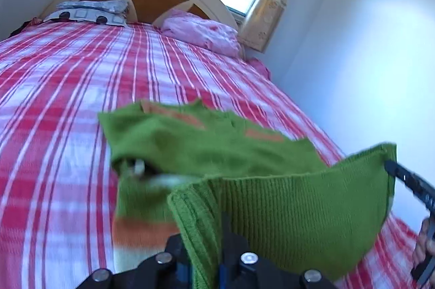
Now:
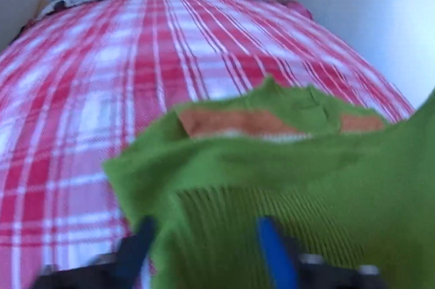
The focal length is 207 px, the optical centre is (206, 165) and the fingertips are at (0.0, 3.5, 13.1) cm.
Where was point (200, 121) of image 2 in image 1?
[152, 108]
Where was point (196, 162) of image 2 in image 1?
[146, 121]
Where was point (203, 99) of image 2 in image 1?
[156, 102]
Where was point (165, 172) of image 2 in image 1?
[130, 121]
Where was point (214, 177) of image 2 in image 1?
[153, 124]
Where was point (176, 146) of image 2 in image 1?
[138, 113]
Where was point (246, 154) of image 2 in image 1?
[171, 122]
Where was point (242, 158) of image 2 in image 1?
[168, 124]
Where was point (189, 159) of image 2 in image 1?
[143, 119]
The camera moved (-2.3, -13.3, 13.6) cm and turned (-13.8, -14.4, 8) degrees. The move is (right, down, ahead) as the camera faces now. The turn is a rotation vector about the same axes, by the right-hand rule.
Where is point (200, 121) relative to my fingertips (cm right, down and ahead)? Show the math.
In image 1: (152, 108)
Lens distortion: small
Corrected for the turn = (152, 108) rotated by (13.8, 14.4, -8) degrees = (191, 58)
Shift in y = 58 − 121 = -63 px
Pixels from centre = 58 − 165 = -107 px
Depth = (focal length × move down − pixels from centre × move ahead) / shift = (207 × (-13.3) − (-107) × 13.6) / (-63) = (-2753.1 − (-1455.2)) / (-63) = -1297.9 / (-63) = 20.6 cm
Right of the camera = (x − centre x) × depth / focal length = (200 − 206) × 20.6 / 207 = -0.6 cm
Down from the camera = (y − centre y) × depth / focal length = (121 − 165) × 20.6 / 207 = -4.4 cm
From the fingertips = (right, down, depth) − fingertips = (-0.6, -4.4, 20.6) − (0.0, 3.5, 13.1) = (-0.6, -7.9, 7.5) cm
Between the fingers? no
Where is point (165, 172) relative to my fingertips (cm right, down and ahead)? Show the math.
In image 1: (130, 121)
Lens distortion: small
Corrected for the turn = (130, 121) rotated by (13.8, 14.4, -8) degrees = (173, 78)
Shift in y = 78 − 172 = -94 px
Pixels from centre = 78 − 165 = -87 px
Depth = (focal length × move down − pixels from centre × move ahead) / shift = (207 × (-13.3) − (-87) × 13.6) / (-94) = (-2753.1 − (-1183.2)) / (-94) = -1569.9 / (-94) = 16.7 cm
Right of the camera = (x − centre x) × depth / focal length = (165 − 206) × 16.7 / 207 = -3.3 cm
Down from the camera = (y − centre y) × depth / focal length = (172 − 165) × 16.7 / 207 = 0.6 cm
From the fingertips = (right, down, depth) − fingertips = (-3.3, 0.6, 16.7) − (0.0, 3.5, 13.1) = (-3.3, -2.9, 3.6) cm
Between the fingers? no
